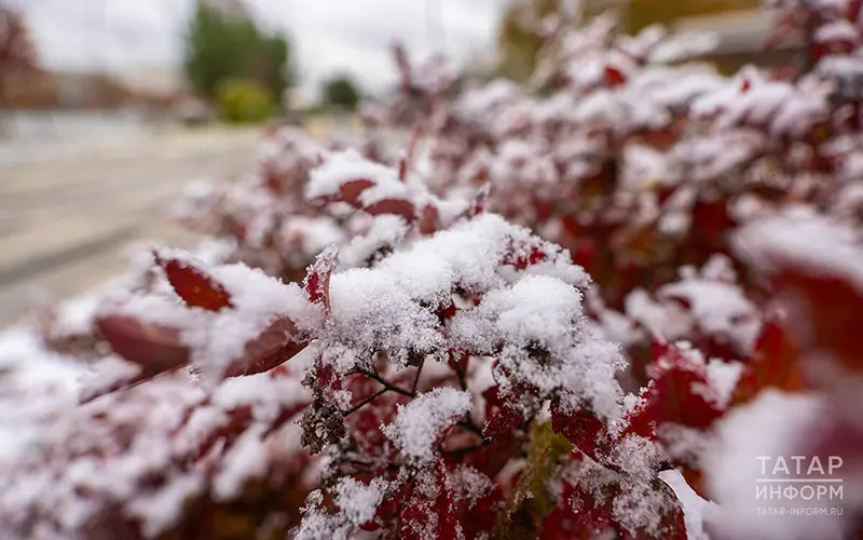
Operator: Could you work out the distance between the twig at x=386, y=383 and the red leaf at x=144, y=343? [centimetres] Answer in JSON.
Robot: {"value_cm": 8.5}
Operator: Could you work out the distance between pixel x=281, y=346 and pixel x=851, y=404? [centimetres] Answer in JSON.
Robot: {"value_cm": 15.3}
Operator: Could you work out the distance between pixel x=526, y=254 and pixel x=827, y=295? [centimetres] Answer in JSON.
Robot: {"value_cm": 11.4}
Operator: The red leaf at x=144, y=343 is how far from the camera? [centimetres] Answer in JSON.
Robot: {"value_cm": 20.1}
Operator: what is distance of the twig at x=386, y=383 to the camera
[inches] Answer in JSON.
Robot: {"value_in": 9.7}
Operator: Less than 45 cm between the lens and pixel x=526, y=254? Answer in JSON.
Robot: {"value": true}
